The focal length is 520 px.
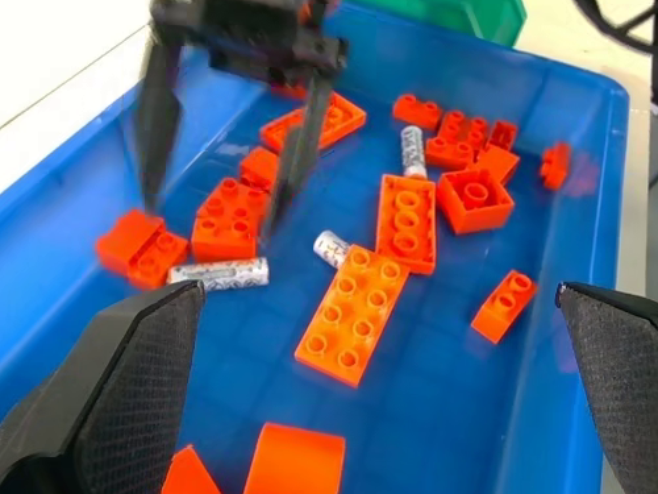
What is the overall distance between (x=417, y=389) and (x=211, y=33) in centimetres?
16.6

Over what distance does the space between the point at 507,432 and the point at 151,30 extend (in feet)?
0.708

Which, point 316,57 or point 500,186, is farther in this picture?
point 500,186

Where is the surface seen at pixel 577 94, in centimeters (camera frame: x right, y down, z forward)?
(14.6, -9.0, 30.5)

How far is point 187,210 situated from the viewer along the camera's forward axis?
0.269 metres

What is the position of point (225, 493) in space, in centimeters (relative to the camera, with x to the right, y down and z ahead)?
(-3.8, 9.0, 18.6)

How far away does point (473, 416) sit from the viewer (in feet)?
0.699

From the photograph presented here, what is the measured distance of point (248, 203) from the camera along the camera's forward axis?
0.266 metres

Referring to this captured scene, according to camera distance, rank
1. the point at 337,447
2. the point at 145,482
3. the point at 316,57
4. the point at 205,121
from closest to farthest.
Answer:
the point at 145,482 < the point at 337,447 < the point at 316,57 < the point at 205,121

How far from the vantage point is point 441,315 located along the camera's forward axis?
0.245 metres

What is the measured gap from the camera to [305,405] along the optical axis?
0.695ft

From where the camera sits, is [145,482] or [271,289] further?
[271,289]

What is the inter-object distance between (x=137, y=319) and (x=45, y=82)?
331 millimetres

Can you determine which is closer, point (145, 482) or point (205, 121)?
point (145, 482)

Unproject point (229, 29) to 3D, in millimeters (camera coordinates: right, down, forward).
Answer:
(-37, -82, 197)

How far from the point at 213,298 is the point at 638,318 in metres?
0.192

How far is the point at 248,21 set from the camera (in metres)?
0.196

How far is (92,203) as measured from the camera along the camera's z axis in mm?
229

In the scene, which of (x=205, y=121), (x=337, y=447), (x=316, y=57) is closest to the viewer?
(x=337, y=447)

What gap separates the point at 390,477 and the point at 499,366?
0.070 metres

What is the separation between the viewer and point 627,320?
0.259 feet

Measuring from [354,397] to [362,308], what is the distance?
0.037 metres

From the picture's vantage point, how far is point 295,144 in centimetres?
23.7
